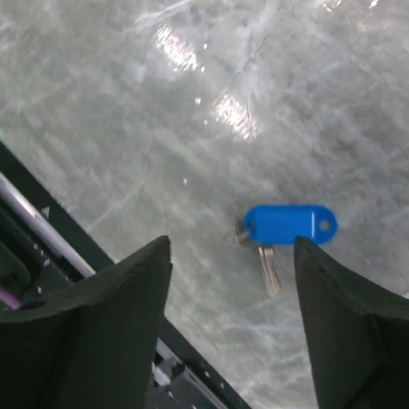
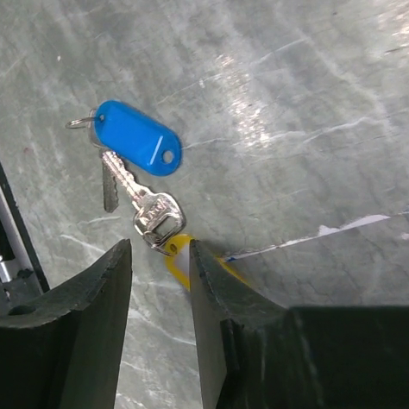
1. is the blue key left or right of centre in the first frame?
Right
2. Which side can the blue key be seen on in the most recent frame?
Left
